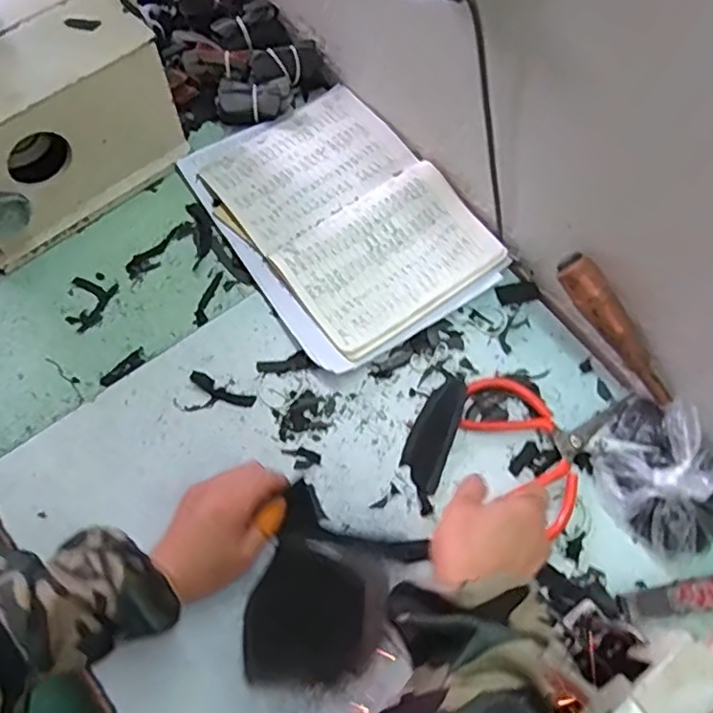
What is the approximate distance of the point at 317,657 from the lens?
0.498m

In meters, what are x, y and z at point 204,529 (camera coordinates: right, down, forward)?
(-0.119, 0.136, 0.474)

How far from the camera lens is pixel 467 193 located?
2.090ft

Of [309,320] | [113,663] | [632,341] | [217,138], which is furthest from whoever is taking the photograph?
[217,138]

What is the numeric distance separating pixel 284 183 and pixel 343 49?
175 millimetres

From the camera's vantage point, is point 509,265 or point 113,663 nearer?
point 113,663

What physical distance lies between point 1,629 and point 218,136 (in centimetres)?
53.0

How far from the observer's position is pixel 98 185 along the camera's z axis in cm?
63.0

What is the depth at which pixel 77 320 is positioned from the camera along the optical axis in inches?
23.77

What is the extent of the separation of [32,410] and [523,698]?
0.484 m

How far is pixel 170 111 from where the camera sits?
25.06 inches

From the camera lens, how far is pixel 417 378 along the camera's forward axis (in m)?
0.593

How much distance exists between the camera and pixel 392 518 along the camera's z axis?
54.1cm

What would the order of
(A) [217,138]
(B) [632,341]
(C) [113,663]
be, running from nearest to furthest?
(C) [113,663], (B) [632,341], (A) [217,138]

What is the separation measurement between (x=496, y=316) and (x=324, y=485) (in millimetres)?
243

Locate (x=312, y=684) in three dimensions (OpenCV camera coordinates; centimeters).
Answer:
(-3.6, 26.8, 48.9)

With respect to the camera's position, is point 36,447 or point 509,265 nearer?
point 36,447

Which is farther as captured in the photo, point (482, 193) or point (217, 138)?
point (217, 138)

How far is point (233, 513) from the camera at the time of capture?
0.481 meters

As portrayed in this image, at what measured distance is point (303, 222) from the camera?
632mm

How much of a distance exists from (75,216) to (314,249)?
25.1 centimetres

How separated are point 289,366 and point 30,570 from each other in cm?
27.5

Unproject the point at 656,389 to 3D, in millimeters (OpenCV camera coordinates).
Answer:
(272, 31, 548)
